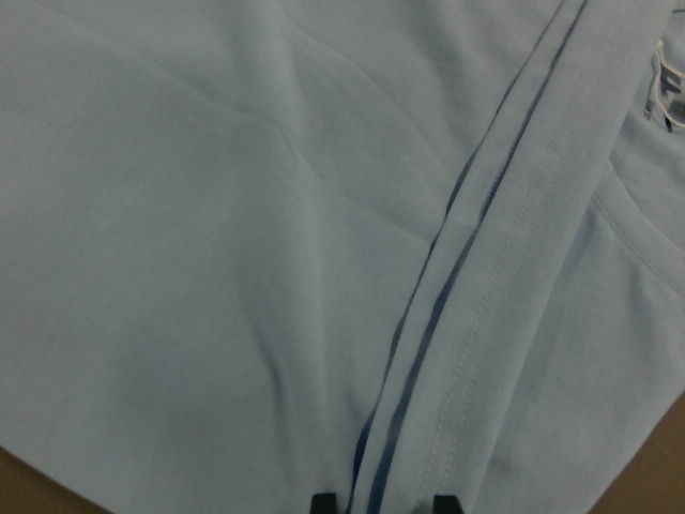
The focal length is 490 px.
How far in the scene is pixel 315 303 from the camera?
0.607 ft

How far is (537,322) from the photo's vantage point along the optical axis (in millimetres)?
194

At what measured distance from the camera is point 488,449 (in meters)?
0.17

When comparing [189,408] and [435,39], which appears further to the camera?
[435,39]

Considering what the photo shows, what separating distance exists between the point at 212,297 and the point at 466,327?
0.10 m

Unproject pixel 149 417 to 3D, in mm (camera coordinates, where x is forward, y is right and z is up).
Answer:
(169, -66, -55)

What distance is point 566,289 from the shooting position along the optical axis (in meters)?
0.20

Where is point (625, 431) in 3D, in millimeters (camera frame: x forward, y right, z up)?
(187, 107, -67)

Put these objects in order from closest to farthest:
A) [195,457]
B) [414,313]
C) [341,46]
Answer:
[195,457] → [414,313] → [341,46]

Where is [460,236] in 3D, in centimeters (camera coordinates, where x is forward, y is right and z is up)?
(20.2, 4.8, 0.8)

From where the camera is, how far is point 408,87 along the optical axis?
0.22m

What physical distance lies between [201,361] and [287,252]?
50 mm

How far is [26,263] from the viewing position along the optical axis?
178mm

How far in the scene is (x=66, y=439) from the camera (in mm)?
162

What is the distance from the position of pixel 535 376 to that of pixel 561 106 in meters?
0.12

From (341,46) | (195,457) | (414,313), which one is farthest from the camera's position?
(341,46)

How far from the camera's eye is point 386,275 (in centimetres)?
19.4

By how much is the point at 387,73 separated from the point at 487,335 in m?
0.12

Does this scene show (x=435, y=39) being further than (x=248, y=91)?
Yes

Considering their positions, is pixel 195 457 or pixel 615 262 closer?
pixel 195 457

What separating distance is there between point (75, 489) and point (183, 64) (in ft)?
0.54

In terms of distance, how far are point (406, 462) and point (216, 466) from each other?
6.4 centimetres

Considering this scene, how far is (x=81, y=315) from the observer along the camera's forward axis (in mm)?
174
